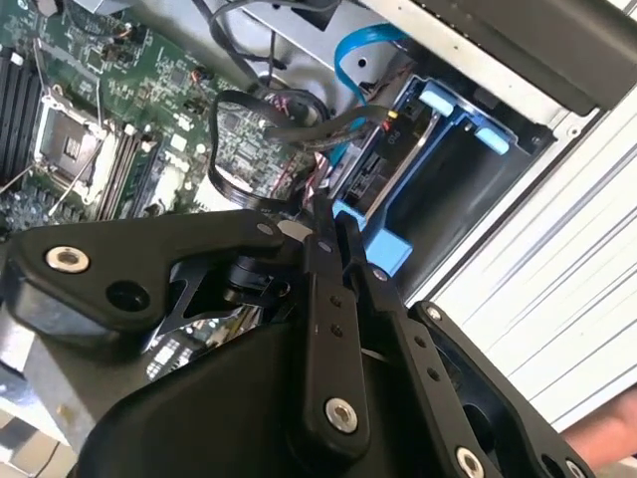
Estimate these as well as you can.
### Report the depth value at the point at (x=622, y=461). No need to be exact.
57 cm

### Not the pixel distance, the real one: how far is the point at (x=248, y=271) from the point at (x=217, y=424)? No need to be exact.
5 cm

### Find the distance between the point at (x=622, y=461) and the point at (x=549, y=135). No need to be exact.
64 cm

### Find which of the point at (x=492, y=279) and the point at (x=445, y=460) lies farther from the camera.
the point at (x=492, y=279)

